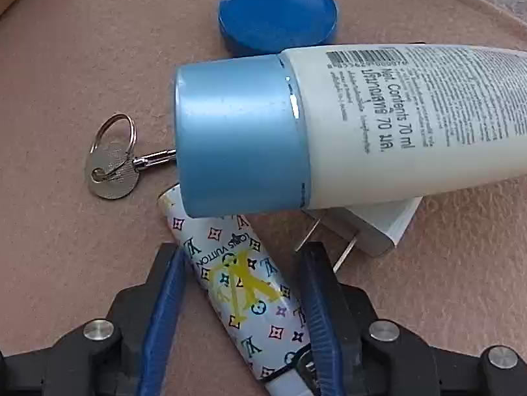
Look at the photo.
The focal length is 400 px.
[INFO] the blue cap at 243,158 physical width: 0.028 m.
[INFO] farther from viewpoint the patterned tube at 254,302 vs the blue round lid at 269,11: The blue round lid.
